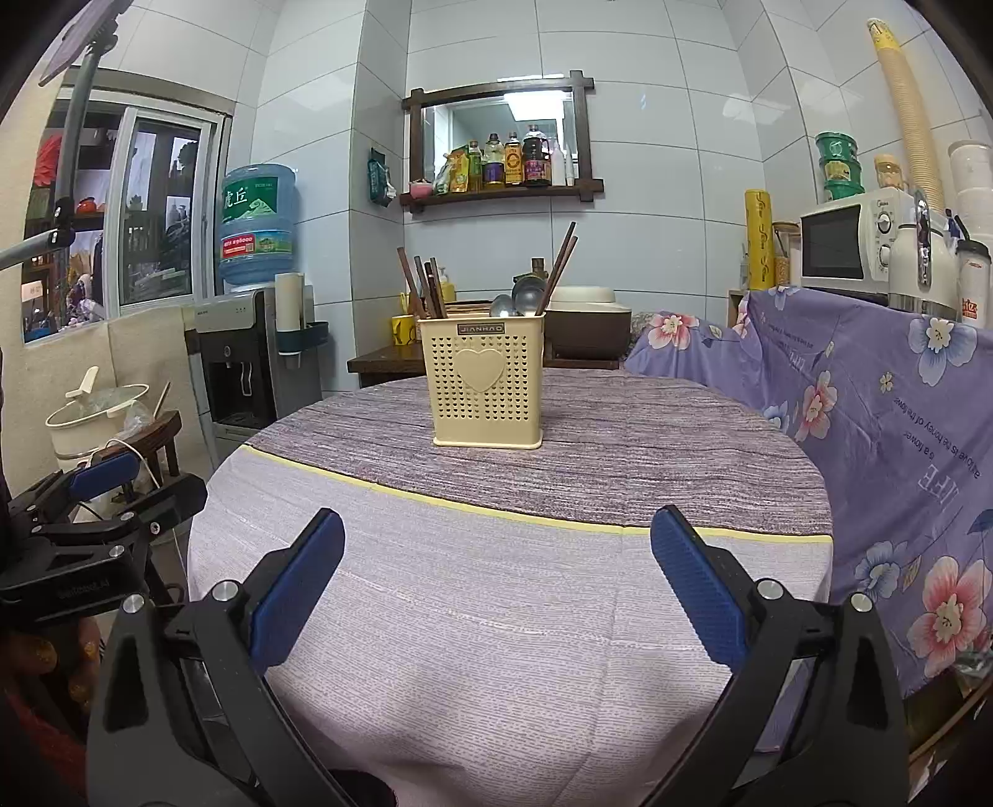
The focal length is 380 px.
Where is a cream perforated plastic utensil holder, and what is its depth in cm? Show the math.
Position in the image: (484, 362)
Opposite edges: (482, 317), (484, 446)
Size in pixels = sqrt((484 - 482)^2 + (446 - 317)^2) = 129 px
True size: about 15.3 cm
Distance from the camera = focal length * true size / size in pixels = 380 * 15.3 / 129 = 45.1 cm
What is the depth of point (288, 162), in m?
1.019
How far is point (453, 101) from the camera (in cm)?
120.4
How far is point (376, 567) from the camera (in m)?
0.253
